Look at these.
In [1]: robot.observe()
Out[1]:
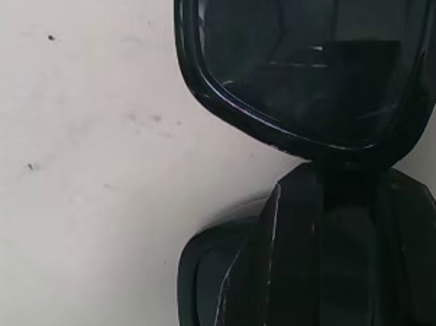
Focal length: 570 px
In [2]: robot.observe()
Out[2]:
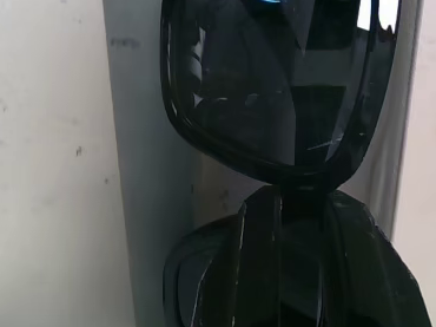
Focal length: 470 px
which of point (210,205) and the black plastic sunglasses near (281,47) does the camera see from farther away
point (210,205)

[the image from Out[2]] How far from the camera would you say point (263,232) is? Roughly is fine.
roughly 10 centimeters

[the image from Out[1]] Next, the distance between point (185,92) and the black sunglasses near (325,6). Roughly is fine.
roughly 4 centimeters

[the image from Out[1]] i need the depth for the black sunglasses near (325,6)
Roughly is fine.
roughly 11 centimeters

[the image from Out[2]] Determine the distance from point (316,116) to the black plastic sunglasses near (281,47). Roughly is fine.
roughly 2 centimeters

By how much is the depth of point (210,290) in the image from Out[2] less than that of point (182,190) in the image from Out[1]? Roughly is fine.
5 centimeters

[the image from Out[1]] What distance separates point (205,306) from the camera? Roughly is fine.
roughly 15 centimeters

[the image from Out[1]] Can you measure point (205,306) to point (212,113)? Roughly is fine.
roughly 5 centimeters

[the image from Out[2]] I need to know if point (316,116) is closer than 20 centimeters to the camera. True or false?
true

